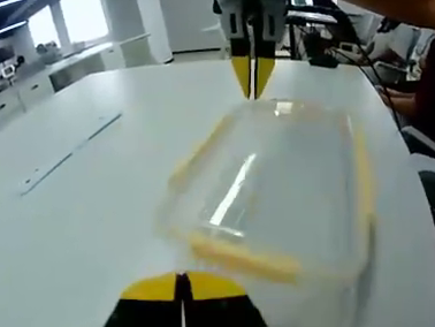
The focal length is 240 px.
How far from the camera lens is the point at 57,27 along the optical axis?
177.03 inches

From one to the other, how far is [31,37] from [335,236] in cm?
766.3

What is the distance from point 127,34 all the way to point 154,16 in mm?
630

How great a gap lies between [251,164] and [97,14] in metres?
5.788

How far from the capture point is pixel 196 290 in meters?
0.089

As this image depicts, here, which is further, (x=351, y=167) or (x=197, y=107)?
(x=197, y=107)

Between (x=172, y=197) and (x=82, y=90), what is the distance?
777 millimetres

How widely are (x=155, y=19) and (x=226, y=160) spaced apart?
466.5 centimetres

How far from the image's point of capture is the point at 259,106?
454 millimetres

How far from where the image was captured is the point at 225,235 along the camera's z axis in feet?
0.739

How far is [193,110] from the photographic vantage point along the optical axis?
47.4cm

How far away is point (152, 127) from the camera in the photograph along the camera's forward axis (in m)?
0.436

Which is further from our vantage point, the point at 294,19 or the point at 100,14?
the point at 100,14

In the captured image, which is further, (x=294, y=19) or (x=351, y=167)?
(x=294, y=19)

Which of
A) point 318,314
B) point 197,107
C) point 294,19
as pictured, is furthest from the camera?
point 294,19

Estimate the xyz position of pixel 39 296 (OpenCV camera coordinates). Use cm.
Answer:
(-17.1, 13.8, 16.8)

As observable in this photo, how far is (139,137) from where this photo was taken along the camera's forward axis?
41.0cm

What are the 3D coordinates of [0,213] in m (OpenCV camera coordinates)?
(-0.346, 0.086, 0.270)

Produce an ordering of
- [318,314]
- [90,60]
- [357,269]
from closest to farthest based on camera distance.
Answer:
[318,314], [357,269], [90,60]

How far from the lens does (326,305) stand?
0.510 feet

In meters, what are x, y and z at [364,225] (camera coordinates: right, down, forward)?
(0.153, 0.061, 0.210)

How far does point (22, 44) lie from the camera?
438.8 cm

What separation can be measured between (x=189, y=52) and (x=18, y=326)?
17.799 ft
